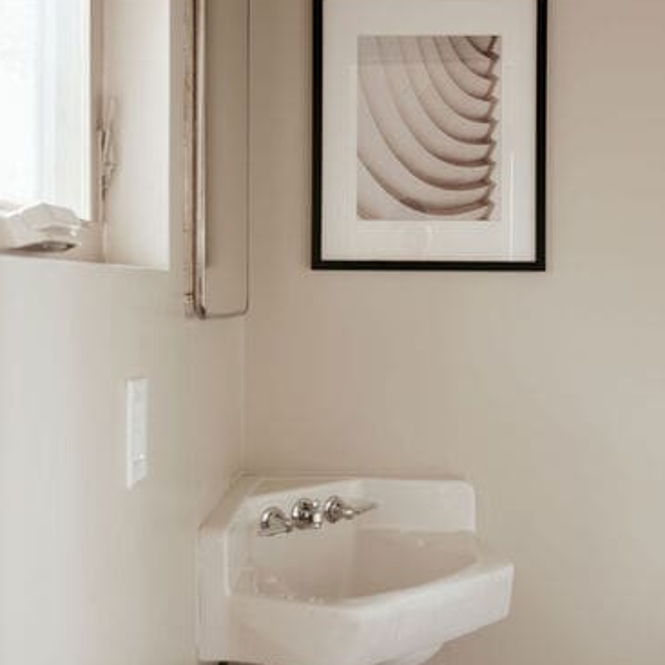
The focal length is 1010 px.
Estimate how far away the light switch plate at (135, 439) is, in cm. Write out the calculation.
Edge pixels: (137, 378), (137, 484)
Real span ≈ 12.7 cm
Span in pixels = 484 - 378 = 106 px
Distance = focal length * real span / span in pixels = 1010 * 12.7 / 106 = 121.0 cm
